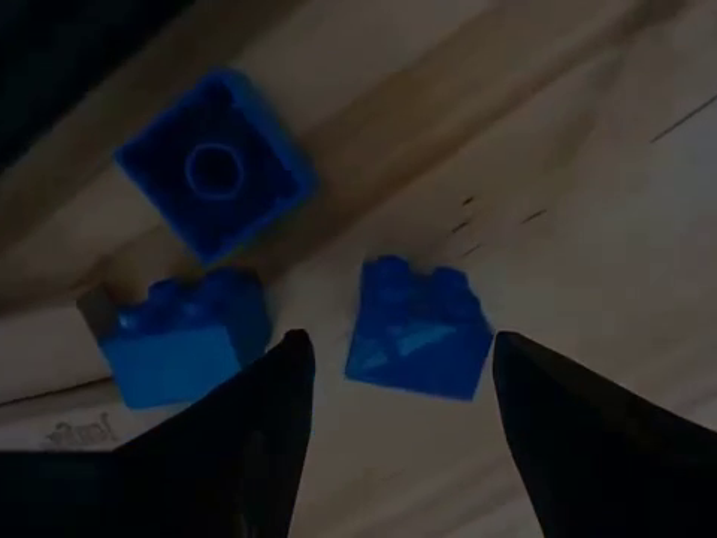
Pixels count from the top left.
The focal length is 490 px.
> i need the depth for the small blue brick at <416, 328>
The small blue brick at <416, 328> sits about 4.3 inches away.
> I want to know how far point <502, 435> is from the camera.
Point <502, 435> sits about 6.2 inches away.
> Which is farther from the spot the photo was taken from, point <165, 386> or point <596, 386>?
I think point <165, 386>.
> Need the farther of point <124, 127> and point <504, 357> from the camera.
The farther one is point <124, 127>.
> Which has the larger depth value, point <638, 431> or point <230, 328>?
It would be point <230, 328>.
